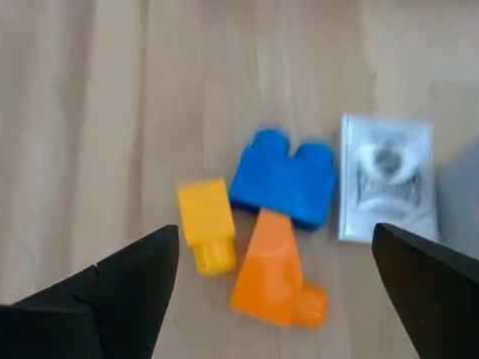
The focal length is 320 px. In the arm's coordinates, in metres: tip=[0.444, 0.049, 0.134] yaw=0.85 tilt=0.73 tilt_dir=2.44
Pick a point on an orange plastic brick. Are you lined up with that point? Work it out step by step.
Orange plastic brick: pixel (274, 297)
Going straight down, the gripper lands at: (264, 268)
Offset right in the image: about 0.005 m
Offset up in the image: about -0.017 m
Image right, in the arm's axes = (cos(yaw), sin(yaw)) = (cos(0.85), sin(0.85)) = (0.660, 0.751)
Image up, in the arm's axes = (-sin(yaw), cos(yaw)) = (-0.751, 0.660)
Move = offset right * image right + offset up * image up = 0.005 * (0.660, 0.751) + (-0.017) * (-0.751, 0.660) = (0.016, -0.007) m
New position = tip + move = (0.444, 0.049) + (0.016, -0.007) = (0.460, 0.042) m
Distance to move = sqrt(0.016^2 + (-0.007)^2) = 0.017 m
Lined up (within 0.02 m)? 0.017 < 0.02, so yes
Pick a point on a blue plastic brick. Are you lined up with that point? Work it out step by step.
Blue plastic brick: pixel (283, 183)
Going straight down, the gripper lands at: (264, 268)
Offset right in the image: about 0.013 m
Offset up in the image: about 0.052 m
Image right, in the arm's axes = (cos(yaw), sin(yaw)) = (cos(0.85), sin(0.85)) = (0.660, 0.751)
Image up, in the arm's axes = (-sin(yaw), cos(yaw)) = (-0.751, 0.660)
Move = offset right * image right + offset up * image up = 0.013 * (0.660, 0.751) + 0.052 * (-0.751, 0.660) = (-0.030, 0.044) m
New position = tip + move = (0.444, 0.049) + (-0.030, 0.044) = (0.414, 0.093) m
Distance to move = sqrt((-0.030)^2 + 0.044^2) = 0.053 m
Lined up (within 0.02 m)? 0.053 >= 0.02, so no
